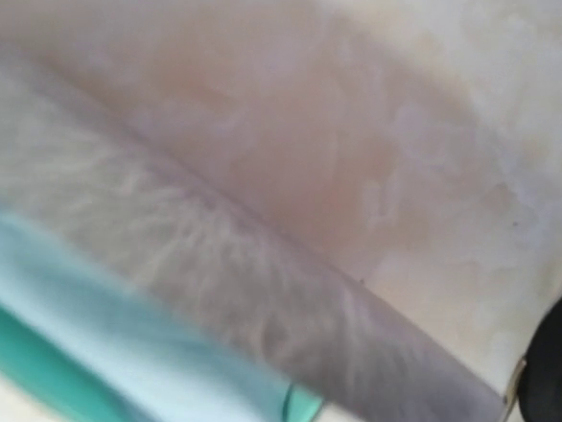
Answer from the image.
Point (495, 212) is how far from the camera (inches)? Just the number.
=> 6
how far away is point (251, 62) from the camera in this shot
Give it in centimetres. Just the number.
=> 14
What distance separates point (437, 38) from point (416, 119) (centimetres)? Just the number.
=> 3
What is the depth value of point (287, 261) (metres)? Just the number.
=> 0.07
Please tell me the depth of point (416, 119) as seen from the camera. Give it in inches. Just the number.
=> 6
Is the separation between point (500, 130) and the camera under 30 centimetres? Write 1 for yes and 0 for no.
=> 1
